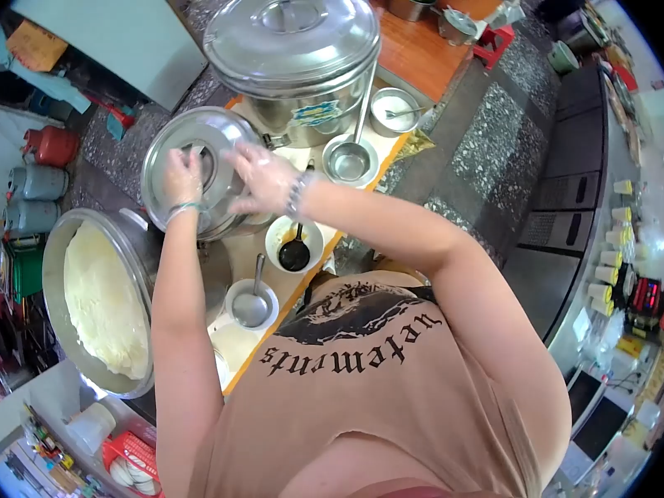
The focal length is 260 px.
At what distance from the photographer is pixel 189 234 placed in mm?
350

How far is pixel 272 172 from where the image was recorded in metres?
0.337

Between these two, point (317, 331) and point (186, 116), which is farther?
point (186, 116)

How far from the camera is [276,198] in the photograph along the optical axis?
0.336 meters

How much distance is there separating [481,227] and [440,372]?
156.9 cm

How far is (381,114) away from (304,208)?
0.597m

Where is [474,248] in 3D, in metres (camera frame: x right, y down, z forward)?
(0.158, -0.001, 0.250)

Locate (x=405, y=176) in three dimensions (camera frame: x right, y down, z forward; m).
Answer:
(0.437, -0.427, 1.416)

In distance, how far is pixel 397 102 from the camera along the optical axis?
733 mm

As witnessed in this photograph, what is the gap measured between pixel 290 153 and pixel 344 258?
2.508 ft

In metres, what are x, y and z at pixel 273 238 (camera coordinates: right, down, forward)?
(-0.177, -0.033, 0.762)

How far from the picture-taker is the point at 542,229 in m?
1.139

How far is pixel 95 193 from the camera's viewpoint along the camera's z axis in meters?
1.307

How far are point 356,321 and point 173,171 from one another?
38.0 centimetres

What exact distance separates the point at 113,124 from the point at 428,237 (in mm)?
2134

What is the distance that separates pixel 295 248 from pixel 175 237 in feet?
1.489

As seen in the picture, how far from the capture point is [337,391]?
197 millimetres

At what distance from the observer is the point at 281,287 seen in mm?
862

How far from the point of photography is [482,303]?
0.719 ft
